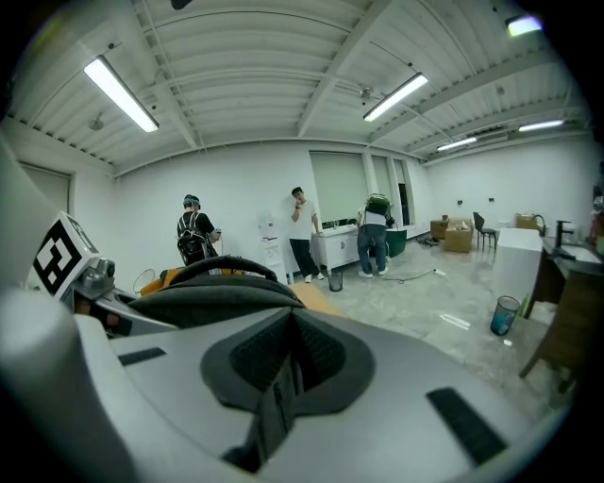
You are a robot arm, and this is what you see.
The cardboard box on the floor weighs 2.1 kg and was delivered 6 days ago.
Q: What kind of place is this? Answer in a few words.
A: A large indoor room with white walls
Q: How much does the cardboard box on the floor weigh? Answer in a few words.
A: 2.1 kg
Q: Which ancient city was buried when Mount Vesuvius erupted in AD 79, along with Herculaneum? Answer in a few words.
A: Pompeii
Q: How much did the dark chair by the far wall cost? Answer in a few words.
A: Can't tell from the photo
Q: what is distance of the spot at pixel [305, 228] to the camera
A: about 2.29 meters
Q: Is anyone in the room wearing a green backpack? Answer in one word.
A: Yes
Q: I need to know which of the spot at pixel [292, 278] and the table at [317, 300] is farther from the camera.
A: the spot at pixel [292, 278]
